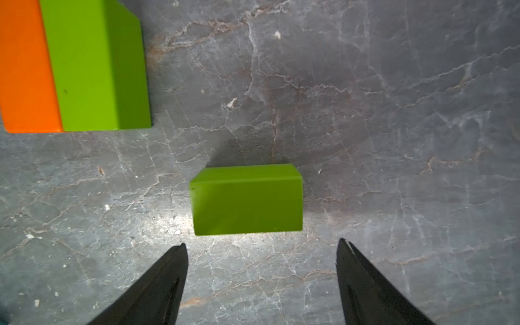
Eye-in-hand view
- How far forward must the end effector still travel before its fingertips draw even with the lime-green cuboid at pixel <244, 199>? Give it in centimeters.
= 1.7
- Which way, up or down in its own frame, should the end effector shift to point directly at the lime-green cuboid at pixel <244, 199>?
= up
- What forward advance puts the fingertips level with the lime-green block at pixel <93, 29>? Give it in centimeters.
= 4.2
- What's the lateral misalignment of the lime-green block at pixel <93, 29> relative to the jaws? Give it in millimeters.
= left 84
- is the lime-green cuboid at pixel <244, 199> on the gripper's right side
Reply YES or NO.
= NO.
